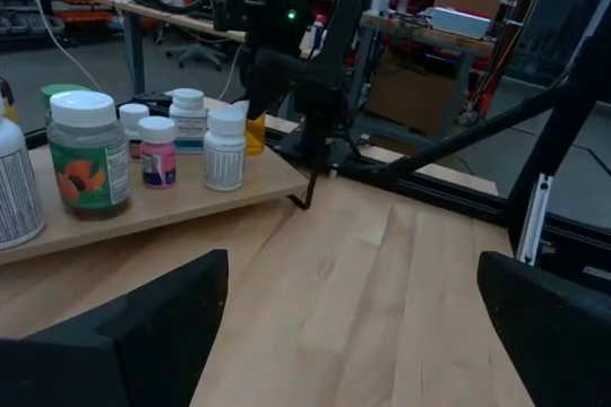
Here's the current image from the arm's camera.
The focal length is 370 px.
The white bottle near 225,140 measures 46 mm across.
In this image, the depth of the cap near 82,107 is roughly 311 mm.
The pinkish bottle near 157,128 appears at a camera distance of 399 mm.
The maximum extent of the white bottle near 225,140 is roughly 100 mm.
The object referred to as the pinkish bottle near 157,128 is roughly 83 mm long.
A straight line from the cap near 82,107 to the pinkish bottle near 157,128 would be 91 mm long.
